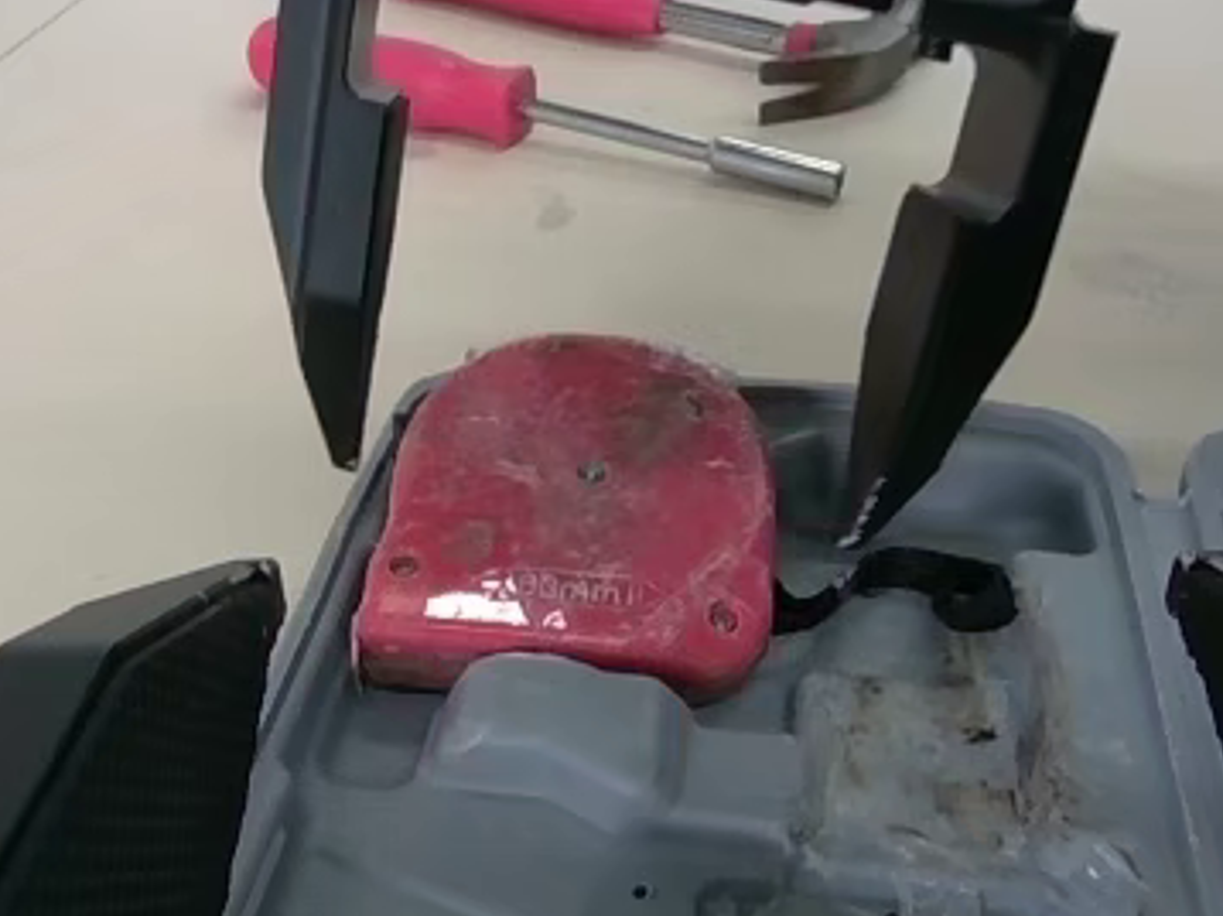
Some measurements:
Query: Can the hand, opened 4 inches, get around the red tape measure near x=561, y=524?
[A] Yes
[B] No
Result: [A]
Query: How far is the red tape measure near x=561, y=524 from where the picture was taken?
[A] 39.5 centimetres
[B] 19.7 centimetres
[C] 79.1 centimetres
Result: [B]
